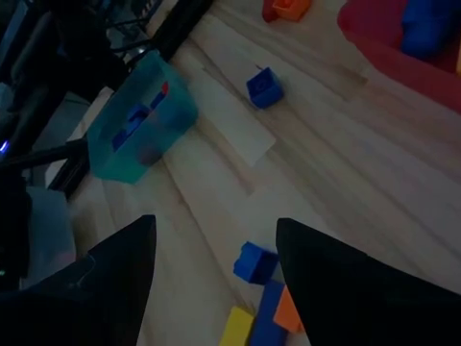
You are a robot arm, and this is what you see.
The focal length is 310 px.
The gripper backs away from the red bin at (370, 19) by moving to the left.
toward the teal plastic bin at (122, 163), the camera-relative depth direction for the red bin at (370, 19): farther
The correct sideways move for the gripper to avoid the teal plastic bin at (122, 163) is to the right.
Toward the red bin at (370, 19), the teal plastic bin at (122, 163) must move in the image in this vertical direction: up.
